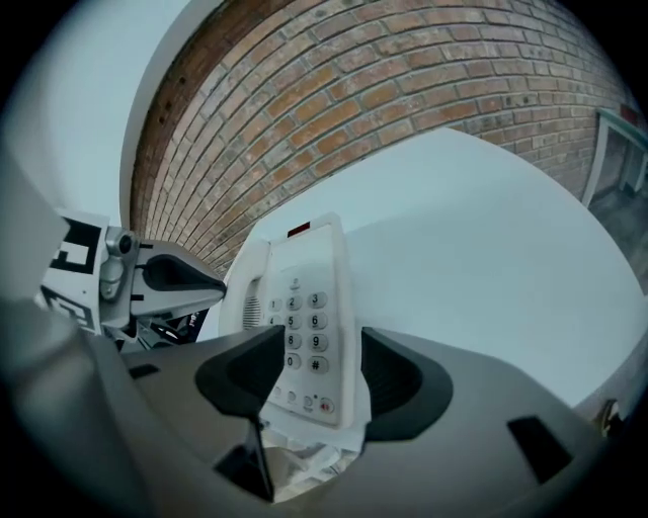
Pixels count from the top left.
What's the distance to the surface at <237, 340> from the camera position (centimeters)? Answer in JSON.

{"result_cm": 6.1}

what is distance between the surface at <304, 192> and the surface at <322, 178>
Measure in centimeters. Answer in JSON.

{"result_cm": 8.6}

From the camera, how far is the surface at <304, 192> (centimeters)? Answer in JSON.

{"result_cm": 54.4}

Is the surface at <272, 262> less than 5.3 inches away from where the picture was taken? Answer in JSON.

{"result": false}

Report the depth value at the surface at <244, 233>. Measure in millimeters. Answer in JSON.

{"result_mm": 745}

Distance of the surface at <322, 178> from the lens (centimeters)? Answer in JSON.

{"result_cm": 50.7}

